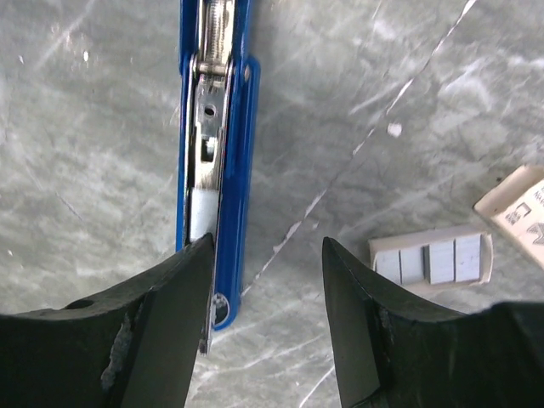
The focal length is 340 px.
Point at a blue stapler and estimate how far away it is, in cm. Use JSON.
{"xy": [219, 72], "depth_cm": 12.3}
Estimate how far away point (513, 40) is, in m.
0.14
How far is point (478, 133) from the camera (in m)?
0.15
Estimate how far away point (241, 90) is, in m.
0.13
